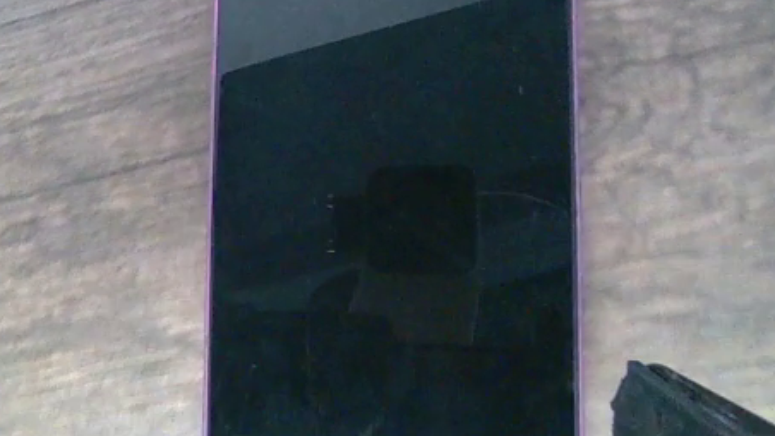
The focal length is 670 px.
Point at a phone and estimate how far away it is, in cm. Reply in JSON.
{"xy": [393, 339], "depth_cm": 13.4}
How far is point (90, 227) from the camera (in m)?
0.150
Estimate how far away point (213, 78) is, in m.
0.146
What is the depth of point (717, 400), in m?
0.078
